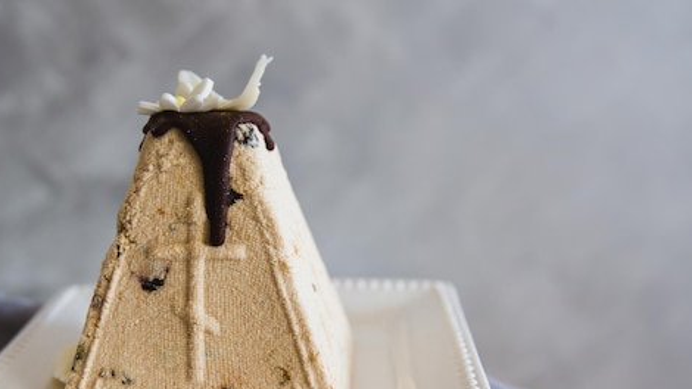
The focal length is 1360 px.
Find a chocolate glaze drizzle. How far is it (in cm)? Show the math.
Location: (212, 155)
Edges: (202, 112), (224, 242)
Span in the image = √((224 − 202)² + (242 − 112)²) = 132 px
Physical span ≈ 4.6 cm
Distance from the camera = focal length × physical span / span in the image = 1360 × 4.6 / 132 = 47.4 cm
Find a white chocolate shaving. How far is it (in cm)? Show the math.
Location: (206, 93)
Edges: (139, 106), (259, 83)
Span in the image = √((259 − 139)² + (106 − 83)²) = 122 px
Physical span ≈ 4.4 cm
Distance from the camera = focal length × physical span / span in the image = 1360 × 4.4 / 122 = 49.0 cm
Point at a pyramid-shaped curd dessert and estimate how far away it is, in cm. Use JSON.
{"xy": [209, 288], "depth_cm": 48.8}
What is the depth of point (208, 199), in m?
0.48
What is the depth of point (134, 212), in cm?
48.8
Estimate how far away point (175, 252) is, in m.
0.49
